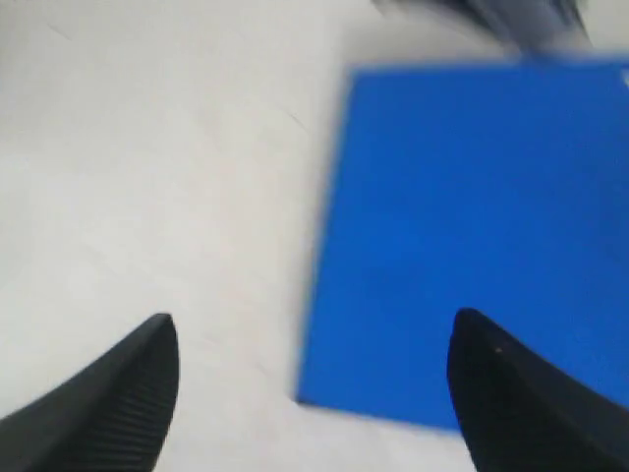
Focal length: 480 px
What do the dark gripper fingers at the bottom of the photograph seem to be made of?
Dark plastic or rubber
Could you estimate how far the point at (58, 115) is from the camera (centimetres)? Roughly is fine.
Around 32 cm
Estimate depth: the point at (157, 204). Report lengths in centimetres. Roughly is fine.
Around 29 cm
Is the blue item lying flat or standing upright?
The blue item appears to be lying flat on the pale surface.
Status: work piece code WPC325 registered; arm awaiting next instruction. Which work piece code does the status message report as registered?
The registered work piece code is WPC325.
What's the distance to the spot @ (472, 217) from the camera position (centimetres)? Roughly is fine.
Around 24 cm
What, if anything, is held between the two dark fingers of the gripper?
Nothing appears to be held between the gripper's fingers.
